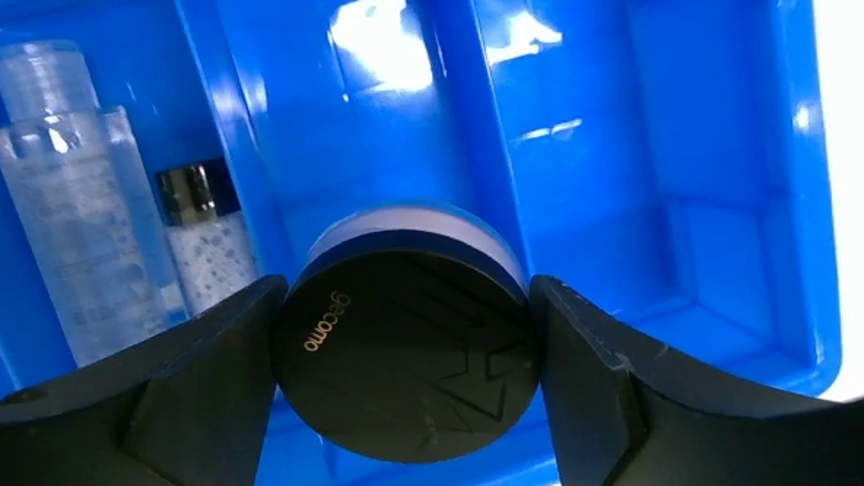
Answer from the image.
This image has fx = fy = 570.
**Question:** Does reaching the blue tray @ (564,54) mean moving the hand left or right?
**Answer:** Right.

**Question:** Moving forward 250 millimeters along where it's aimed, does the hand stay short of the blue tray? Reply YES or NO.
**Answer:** NO.

